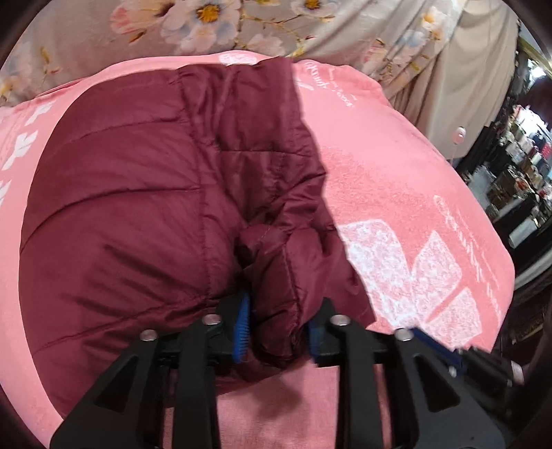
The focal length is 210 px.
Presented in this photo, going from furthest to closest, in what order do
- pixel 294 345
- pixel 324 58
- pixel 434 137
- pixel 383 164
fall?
pixel 434 137, pixel 324 58, pixel 383 164, pixel 294 345

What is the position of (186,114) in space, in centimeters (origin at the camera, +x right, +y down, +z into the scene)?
(-7.6, -9.4, 15.3)

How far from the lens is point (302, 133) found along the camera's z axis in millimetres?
133

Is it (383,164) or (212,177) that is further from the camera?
(383,164)

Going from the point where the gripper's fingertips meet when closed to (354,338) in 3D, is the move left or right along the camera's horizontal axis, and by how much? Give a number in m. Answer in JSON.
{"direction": "right", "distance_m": 0.028}

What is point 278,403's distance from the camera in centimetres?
12.8

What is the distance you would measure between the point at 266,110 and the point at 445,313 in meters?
0.311

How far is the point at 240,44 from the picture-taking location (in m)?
0.461

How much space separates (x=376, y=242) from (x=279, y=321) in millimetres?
186

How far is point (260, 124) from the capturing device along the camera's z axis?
13.4 centimetres

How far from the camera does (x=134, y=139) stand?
13.2 cm

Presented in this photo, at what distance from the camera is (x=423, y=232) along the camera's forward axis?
264mm

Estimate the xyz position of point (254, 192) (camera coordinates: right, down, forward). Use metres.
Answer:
(-0.013, -0.020, 0.135)

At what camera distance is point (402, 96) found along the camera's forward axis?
0.678 meters

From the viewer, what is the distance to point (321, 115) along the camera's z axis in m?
0.382

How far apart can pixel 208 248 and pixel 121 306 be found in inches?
2.63

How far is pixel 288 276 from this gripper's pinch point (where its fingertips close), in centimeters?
4.3

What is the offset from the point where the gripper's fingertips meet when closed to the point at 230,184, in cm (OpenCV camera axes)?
(-3.0, -6.2, 1.0)

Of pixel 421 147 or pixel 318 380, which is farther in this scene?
pixel 421 147

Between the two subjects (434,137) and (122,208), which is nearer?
(122,208)

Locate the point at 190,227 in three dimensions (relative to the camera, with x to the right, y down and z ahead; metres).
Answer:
(-0.053, 0.002, 0.124)

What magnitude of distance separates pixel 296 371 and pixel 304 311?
0.351 ft

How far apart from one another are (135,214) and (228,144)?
8.1cm

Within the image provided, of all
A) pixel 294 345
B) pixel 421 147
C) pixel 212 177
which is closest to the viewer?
pixel 294 345

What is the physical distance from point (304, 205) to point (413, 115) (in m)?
0.961

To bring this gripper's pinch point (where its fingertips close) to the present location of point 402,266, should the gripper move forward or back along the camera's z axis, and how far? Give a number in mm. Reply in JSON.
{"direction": "forward", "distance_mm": 90}

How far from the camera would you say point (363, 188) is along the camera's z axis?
279 mm
